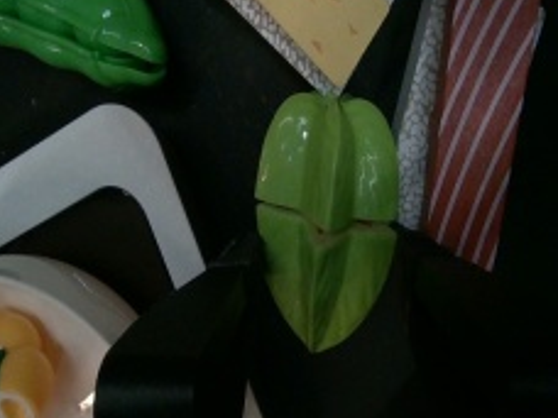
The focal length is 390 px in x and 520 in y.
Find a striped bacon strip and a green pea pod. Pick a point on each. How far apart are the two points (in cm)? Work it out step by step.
Striped bacon strip: pixel (495, 11), depth ≈ 11.8 cm
Green pea pod: pixel (52, 6), depth ≈ 13.4 cm
Gap across the image ≈ 14.7 cm
Depth gap = 13.4 - 11.8 = 1.6 cm
Distance = √(gap across the image² + depth gap²) = √(14.7² + 1.6²) = 14.8 cm
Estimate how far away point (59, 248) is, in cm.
14.3
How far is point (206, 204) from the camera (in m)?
0.163
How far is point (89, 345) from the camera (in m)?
0.141
